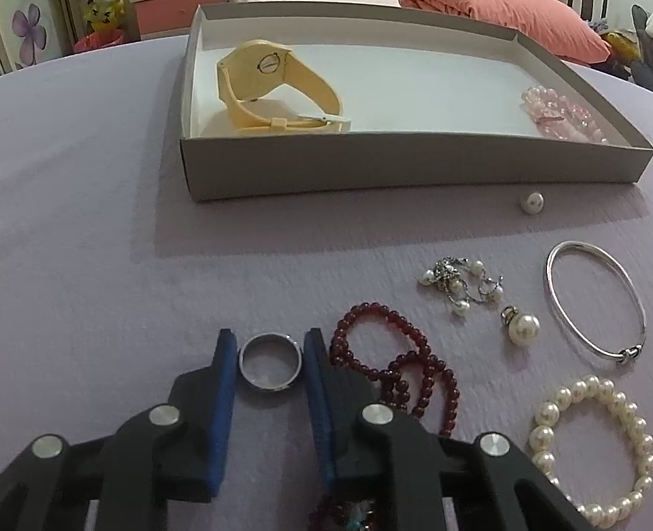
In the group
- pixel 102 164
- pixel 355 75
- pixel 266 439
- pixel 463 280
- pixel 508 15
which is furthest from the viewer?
pixel 508 15

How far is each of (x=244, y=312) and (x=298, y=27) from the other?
0.264 meters

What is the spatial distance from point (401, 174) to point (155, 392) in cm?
14.0

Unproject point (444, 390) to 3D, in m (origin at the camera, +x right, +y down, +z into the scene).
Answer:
(0.043, 0.044, 0.128)

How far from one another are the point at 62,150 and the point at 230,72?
0.360 feet

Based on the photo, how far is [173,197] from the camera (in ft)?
0.548

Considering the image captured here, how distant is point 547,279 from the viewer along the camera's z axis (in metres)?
0.163

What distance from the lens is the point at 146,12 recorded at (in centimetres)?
133.8

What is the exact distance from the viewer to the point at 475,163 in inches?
7.11

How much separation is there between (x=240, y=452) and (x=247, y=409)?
0.047ft

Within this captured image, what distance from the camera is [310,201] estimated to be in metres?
0.174

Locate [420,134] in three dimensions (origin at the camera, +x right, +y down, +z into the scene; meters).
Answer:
(0.042, -0.056, 0.158)

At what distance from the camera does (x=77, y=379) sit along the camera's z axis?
0.111 m

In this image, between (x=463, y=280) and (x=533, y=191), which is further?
(x=533, y=191)

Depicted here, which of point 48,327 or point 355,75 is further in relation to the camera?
point 355,75

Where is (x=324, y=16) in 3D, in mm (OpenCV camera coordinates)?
(5, -214, 287)

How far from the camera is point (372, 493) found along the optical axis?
0.067 m

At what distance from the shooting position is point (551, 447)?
0.385ft

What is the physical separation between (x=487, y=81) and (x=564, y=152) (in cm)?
13.6

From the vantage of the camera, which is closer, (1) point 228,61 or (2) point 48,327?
(2) point 48,327

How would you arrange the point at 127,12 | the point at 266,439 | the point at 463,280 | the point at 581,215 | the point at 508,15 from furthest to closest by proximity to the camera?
the point at 127,12, the point at 508,15, the point at 581,215, the point at 463,280, the point at 266,439

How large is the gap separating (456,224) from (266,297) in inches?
3.81

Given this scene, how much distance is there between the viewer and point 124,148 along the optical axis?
7.32 inches
